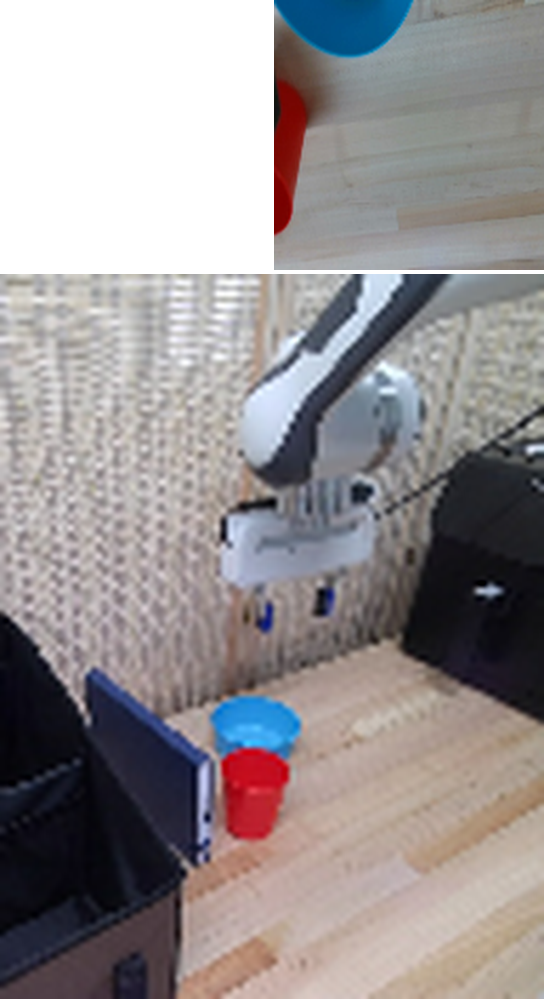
Q1. What's the distance between the spot at pixel (342, 239) and the blue bowl located at (350, 24)?
A1. 24.3 cm

Q2. Using depth, how far is the red cup located at (285, 159) from the spot at pixel (431, 62)?
A2. 14.3 cm

Q3. From this vantage point, how far off is the red cup located at (285, 159)?
A3. 21.9 cm

Q4. In this picture, how far from the camera is the spot at pixel (469, 95)?
A4. 26.3 cm

Q5. What is the distance between the camera and the spot at pixel (342, 239)?
A5. 37.0 cm

